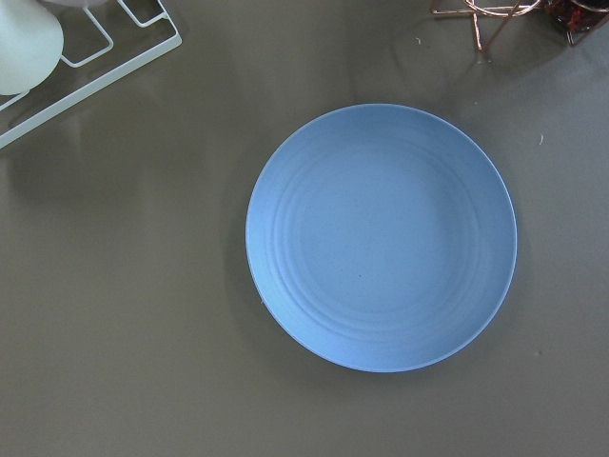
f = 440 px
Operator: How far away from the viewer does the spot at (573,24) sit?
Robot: It's 0.410 m away.
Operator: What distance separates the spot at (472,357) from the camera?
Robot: The spot at (472,357) sits about 0.377 m away.
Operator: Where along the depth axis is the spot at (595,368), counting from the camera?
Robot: Close to 0.374 m.
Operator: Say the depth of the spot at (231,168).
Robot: I'd say 0.403 m.
